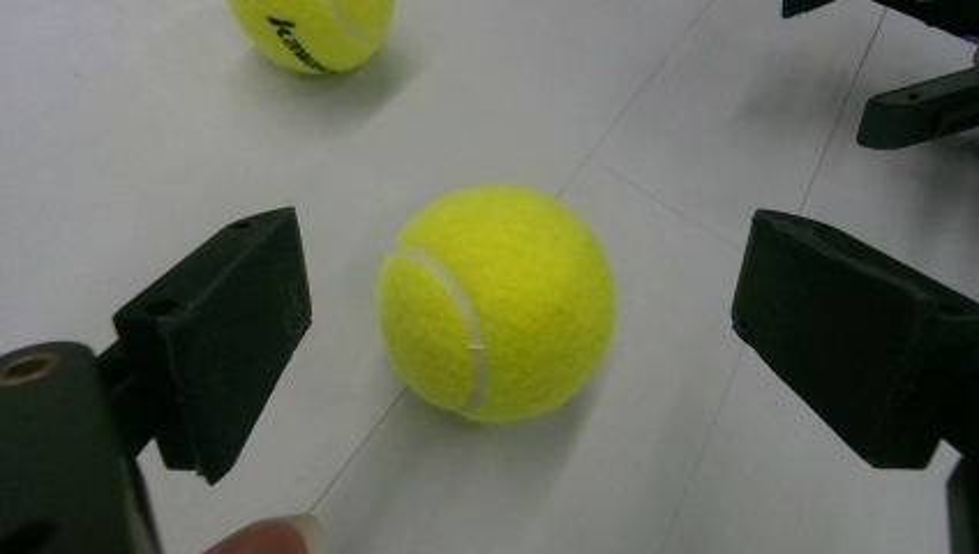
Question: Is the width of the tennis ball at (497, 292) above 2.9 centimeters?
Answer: yes

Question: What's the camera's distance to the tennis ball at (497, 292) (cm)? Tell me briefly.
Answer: From where the picture was taken, the tennis ball at (497, 292) is about 11.4 centimeters away.

